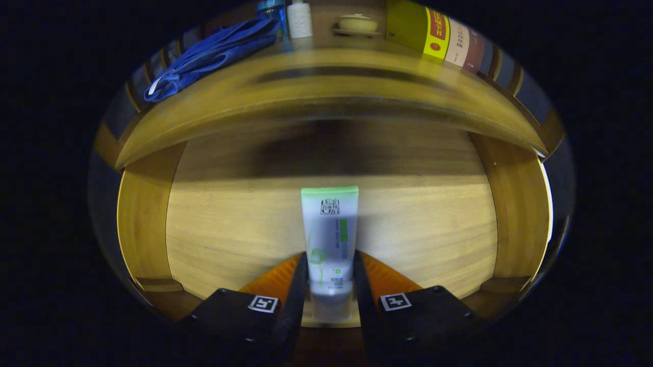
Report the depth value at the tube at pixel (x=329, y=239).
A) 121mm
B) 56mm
A) 121mm

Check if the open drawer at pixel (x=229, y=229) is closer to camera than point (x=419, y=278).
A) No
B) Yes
A) No

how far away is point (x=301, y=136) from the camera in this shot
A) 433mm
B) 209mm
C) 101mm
B) 209mm

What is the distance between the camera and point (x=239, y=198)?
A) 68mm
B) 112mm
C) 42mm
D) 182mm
D) 182mm

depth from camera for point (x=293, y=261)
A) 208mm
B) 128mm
B) 128mm

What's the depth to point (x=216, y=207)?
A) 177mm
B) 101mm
A) 177mm

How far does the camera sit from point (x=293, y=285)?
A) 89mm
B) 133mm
A) 89mm

